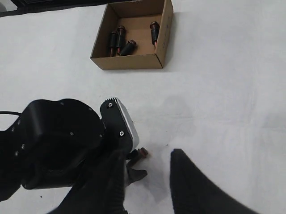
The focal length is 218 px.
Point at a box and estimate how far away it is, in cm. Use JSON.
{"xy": [127, 62], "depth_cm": 45.4}
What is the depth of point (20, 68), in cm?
59.2
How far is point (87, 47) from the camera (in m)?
0.544
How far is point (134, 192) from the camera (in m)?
0.370
